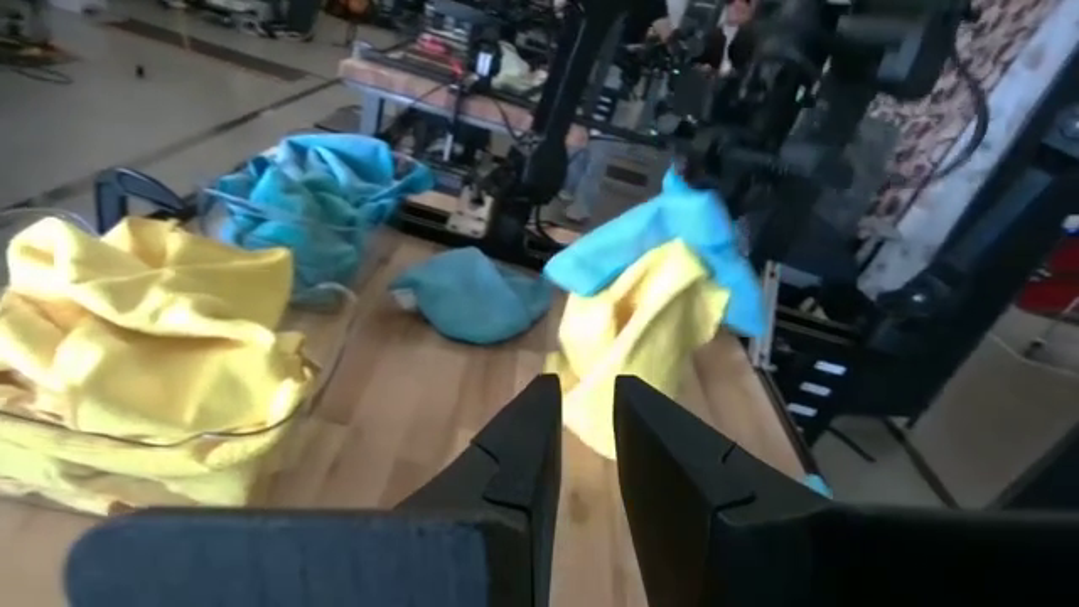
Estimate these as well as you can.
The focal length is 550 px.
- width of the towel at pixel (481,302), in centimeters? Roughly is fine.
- Around 15 cm, I'd say.
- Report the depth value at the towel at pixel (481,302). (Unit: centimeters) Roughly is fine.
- Roughly 61 cm from the viewpoint.
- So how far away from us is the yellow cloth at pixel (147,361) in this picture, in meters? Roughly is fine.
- That's 0.30 m.
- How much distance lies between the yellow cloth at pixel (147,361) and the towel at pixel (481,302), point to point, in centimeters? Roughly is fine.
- Just about 35 cm.
